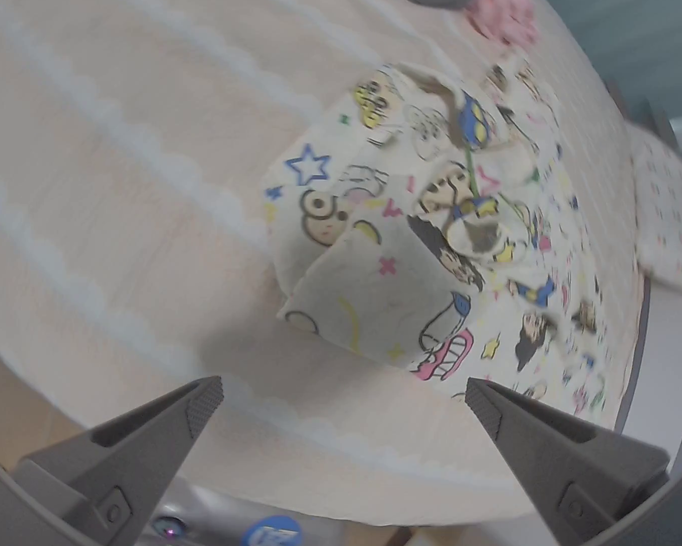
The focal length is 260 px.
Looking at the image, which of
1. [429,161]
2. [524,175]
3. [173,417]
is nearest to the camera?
[173,417]

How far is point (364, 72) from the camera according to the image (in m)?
0.15

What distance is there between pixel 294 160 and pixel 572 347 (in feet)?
1.33

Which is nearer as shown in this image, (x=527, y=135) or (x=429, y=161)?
(x=429, y=161)

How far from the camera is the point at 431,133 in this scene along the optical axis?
6.47 inches

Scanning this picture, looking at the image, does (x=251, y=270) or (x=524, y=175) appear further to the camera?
(x=524, y=175)

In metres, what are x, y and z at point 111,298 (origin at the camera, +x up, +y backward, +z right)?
(-0.014, -0.102, -0.111)

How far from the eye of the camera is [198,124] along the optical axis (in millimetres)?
115

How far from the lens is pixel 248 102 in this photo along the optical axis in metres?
0.12

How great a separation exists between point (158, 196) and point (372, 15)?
0.719ft

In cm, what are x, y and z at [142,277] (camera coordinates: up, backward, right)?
(-0.3, -10.7, -9.6)

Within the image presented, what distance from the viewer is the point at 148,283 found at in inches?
4.27

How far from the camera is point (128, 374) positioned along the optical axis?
0.10 meters

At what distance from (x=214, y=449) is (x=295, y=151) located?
172mm

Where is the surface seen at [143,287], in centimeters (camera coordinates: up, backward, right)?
(-0.8, -10.8, -9.5)

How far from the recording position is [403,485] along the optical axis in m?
0.17

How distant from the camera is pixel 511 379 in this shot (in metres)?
0.21

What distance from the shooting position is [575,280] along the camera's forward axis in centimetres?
26.8

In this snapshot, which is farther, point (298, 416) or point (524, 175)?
point (524, 175)

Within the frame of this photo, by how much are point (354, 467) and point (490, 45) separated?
0.46 meters

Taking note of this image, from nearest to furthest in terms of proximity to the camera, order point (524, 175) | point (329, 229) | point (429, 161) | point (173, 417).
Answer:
point (173, 417), point (329, 229), point (429, 161), point (524, 175)

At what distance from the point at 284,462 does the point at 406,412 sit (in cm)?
8.6

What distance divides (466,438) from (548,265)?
0.656ft
